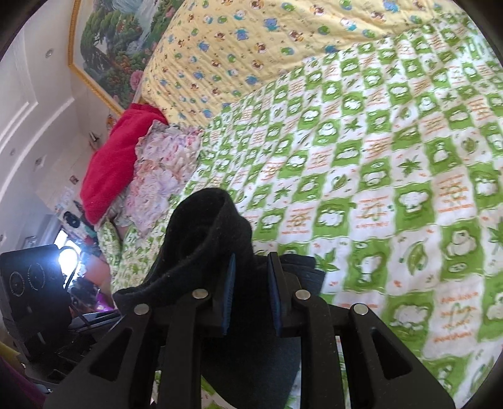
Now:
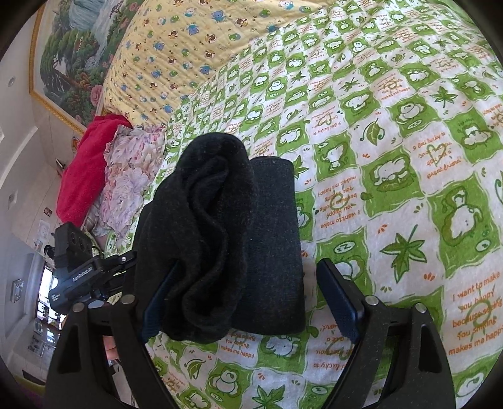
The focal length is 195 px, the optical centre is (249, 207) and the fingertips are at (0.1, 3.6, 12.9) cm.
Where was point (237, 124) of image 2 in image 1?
[277, 165]
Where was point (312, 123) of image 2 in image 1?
[357, 211]
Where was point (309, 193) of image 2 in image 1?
[330, 299]
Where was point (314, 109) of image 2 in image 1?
[364, 186]
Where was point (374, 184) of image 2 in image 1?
[389, 324]
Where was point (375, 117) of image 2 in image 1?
[424, 235]
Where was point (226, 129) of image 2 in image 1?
[265, 166]
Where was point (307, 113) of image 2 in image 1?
[356, 189]
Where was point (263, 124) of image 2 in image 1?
[305, 179]
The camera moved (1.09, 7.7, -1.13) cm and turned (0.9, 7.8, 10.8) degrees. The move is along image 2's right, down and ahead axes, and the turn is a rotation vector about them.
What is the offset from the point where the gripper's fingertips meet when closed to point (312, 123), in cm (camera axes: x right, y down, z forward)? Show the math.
In image 1: (357, 211)
Lens distortion: too large to triangulate
Depth ≈ 18.5 cm
Right of the camera ≈ 6.7 cm
Down from the camera ≈ -8.9 cm
From the fingertips = (right, down, depth) - fingertips = (6.7, -8.9, 18.5) - (0.1, 3.6, 12.9) = (6.6, -12.5, 5.6) cm
Between the fingers? no
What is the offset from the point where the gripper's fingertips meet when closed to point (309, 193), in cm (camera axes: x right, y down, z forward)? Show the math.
In image 1: (330, 299)
Lens distortion: too large to triangulate
Depth ≈ 15.6 cm
Right of the camera ≈ 5.0 cm
Down from the camera ≈ -1.2 cm
From the fingertips = (right, down, depth) - fingertips = (5.0, -1.2, 15.6) - (0.1, 3.6, 12.9) = (4.9, -4.8, 2.7) cm
Between the fingers? no
